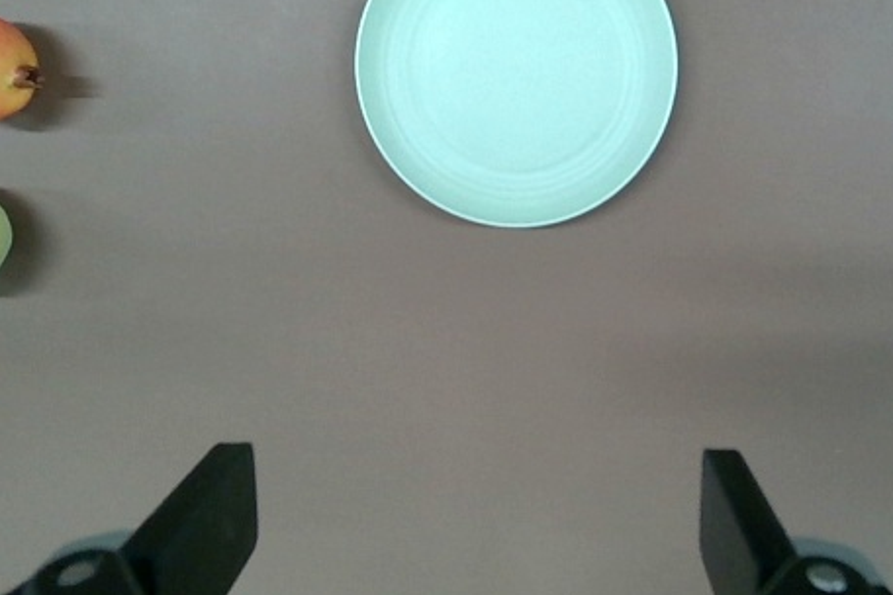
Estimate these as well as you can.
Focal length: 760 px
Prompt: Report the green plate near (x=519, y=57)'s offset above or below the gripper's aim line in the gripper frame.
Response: Up 0.108 metres

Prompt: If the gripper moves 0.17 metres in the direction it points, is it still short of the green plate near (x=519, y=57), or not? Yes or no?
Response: Yes

